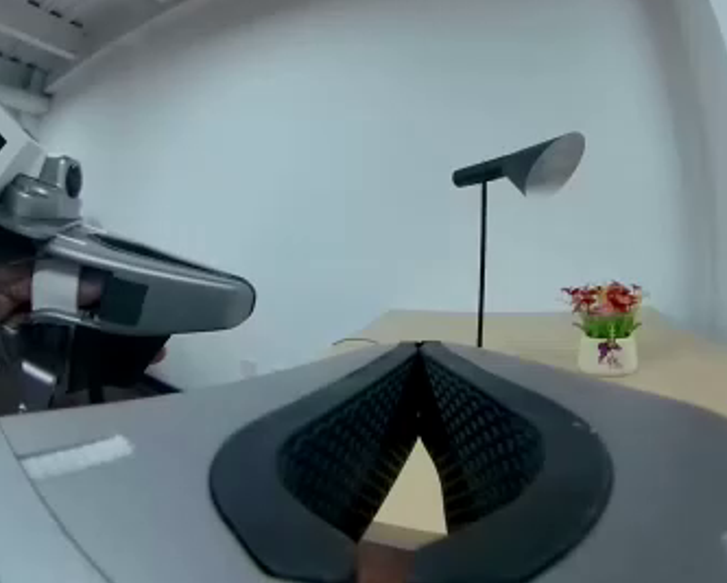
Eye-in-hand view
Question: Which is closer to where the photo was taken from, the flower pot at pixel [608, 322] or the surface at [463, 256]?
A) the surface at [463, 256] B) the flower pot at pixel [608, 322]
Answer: B

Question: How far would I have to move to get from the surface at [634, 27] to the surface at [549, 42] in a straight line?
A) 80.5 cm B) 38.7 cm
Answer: B

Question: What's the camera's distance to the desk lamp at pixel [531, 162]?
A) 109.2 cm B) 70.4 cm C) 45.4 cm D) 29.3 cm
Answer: C

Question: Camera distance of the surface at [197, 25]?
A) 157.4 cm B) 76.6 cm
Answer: A

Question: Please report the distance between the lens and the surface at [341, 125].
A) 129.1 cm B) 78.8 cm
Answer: A

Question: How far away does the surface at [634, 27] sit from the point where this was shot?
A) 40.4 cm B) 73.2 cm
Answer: B

